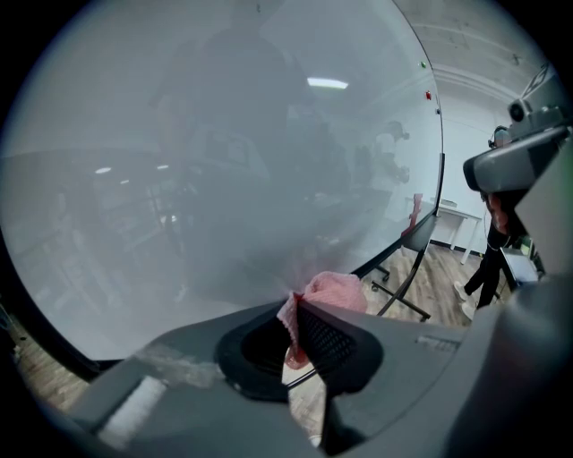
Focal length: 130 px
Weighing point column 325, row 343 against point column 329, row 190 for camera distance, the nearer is point column 325, row 343.
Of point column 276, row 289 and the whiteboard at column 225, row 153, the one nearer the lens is the whiteboard at column 225, row 153.
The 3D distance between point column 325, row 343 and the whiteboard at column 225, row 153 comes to 14.3 centimeters.
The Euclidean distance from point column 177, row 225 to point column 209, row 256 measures 3.2 centimeters.
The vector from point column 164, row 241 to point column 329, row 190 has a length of 14.3 centimeters.
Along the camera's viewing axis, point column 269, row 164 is 9.7 centimeters out.
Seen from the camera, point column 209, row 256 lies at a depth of 9.3 centimeters.
